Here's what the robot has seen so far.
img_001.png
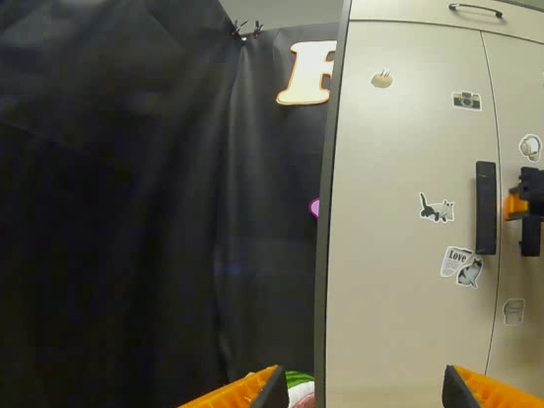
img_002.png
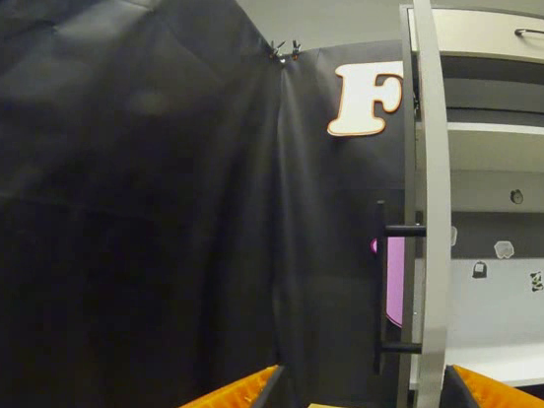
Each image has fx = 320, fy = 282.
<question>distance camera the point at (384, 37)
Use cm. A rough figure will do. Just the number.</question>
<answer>93</answer>
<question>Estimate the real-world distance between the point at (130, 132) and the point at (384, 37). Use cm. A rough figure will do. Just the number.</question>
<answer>93</answer>
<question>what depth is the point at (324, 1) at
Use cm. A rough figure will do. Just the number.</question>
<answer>106</answer>
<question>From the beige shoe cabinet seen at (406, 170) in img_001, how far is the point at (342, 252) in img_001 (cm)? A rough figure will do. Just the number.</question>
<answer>16</answer>
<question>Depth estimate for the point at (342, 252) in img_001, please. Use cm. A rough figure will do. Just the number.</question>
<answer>42</answer>
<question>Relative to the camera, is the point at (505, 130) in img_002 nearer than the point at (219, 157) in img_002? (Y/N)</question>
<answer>Y</answer>
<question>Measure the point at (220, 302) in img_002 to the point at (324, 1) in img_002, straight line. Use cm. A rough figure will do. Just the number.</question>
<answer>129</answer>
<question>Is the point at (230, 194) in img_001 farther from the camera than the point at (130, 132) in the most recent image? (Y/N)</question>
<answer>Y</answer>
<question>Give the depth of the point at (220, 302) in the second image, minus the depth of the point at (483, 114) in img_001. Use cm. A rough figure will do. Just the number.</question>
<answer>30</answer>
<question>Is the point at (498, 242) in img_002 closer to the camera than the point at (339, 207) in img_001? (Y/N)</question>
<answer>N</answer>
